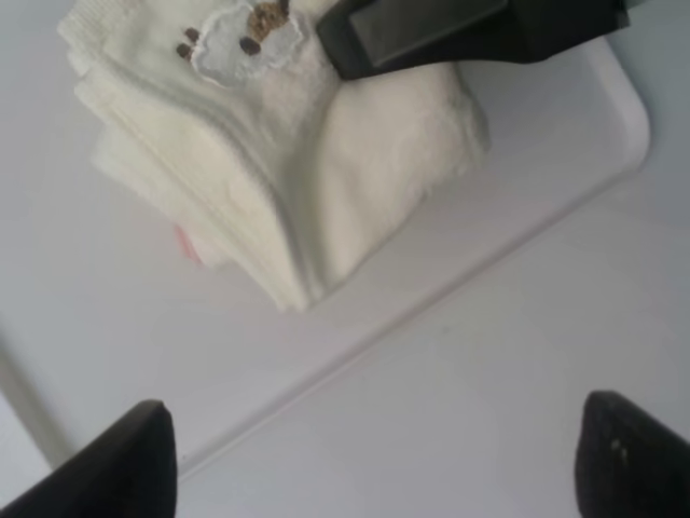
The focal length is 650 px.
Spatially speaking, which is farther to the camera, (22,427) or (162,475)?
(22,427)

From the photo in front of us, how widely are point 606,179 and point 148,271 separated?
0.860ft

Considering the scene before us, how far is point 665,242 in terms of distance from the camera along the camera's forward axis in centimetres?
39.2

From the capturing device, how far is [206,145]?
0.883 feet

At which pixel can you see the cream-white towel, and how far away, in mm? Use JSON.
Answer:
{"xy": [279, 162], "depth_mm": 271}

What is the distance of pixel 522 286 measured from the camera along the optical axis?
1.223 ft

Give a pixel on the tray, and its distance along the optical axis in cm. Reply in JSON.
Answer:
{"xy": [539, 193], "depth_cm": 37.6}

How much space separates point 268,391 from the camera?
0.341m

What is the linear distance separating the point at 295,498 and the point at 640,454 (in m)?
0.270

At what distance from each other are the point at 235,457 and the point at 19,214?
160mm

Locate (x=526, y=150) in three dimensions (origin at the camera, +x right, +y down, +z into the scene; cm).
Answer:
(10.0, -6.4, 37.5)

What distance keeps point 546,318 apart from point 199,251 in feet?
0.655

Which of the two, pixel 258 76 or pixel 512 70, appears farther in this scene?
pixel 512 70

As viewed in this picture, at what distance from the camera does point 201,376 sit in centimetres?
33.4

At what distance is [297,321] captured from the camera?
1.133 ft

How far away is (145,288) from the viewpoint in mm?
330

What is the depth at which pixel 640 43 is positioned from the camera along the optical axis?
38.9 cm

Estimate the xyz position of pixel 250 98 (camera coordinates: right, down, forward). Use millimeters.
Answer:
(-41, -68, 270)
